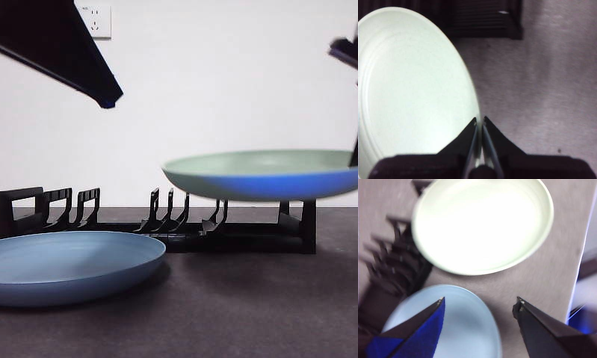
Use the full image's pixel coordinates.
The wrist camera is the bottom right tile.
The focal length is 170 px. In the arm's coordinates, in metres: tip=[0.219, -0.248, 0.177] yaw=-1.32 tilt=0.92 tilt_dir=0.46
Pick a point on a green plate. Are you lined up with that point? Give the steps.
Green plate: at (481, 223)
Spot straight below the gripper: (510, 341)
Offset right in the picture: about -0.026 m
Offset up in the picture: about 0.192 m
Picture right, in the arm's axes = (cos(yaw), sin(yaw)) = (cos(-1.32), sin(-1.32)) = (0.248, -0.969)
Picture up, in the arm's axes = (-sin(yaw), cos(yaw)) = (0.969, 0.248)
Move = offset right * picture right + offset up * picture up = -0.026 * (0.248, -0.969) + 0.192 * (0.969, 0.248) = (0.180, 0.073) m
Goal = tip + move = (0.219, -0.248) + (0.180, 0.073) = (0.399, -0.175) m
Distance to move = sqrt(0.180^2 + 0.073^2) = 0.194 m
Lined up (within 0.02 m)? 0.194 >= 0.02, so no
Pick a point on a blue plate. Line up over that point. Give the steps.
Blue plate: at (455, 327)
Spot straight below the gripper: (510, 341)
Offset right in the picture: about -0.093 m
Offset up in the picture: about 0.025 m
Picture right, in the arm's axes = (cos(yaw), sin(yaw)) = (cos(-1.32), sin(-1.32)) = (0.248, -0.969)
Picture up, in the arm's axes = (-sin(yaw), cos(yaw)) = (0.969, 0.248)
Move = offset right * picture right + offset up * picture up = -0.093 * (0.248, -0.969) + 0.025 * (0.969, 0.248) = (0.001, 0.096) m
Goal = tip + move = (0.219, -0.248) + (0.001, 0.096) = (0.220, -0.152) m
Distance to move = sqrt(0.001^2 + 0.096^2) = 0.096 m
Lined up before the move (within 0.02 m)? 0.096 >= 0.02, so no
